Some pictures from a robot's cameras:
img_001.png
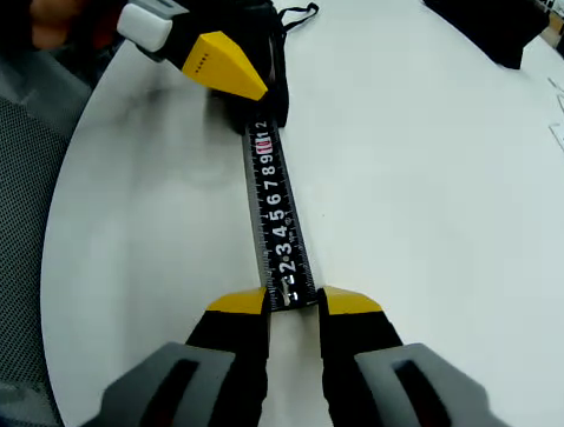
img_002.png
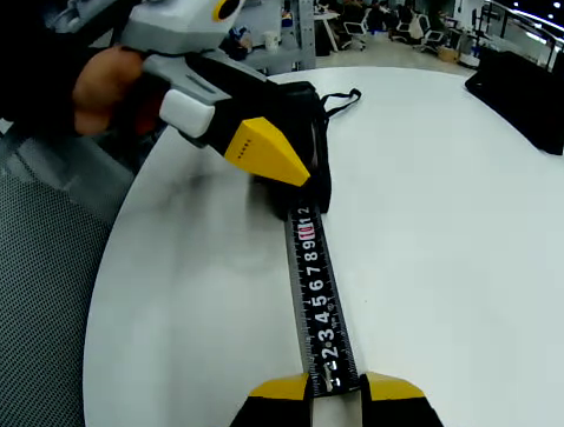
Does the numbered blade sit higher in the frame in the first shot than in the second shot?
Yes
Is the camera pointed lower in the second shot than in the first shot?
No
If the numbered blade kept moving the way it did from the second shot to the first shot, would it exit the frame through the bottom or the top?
The top
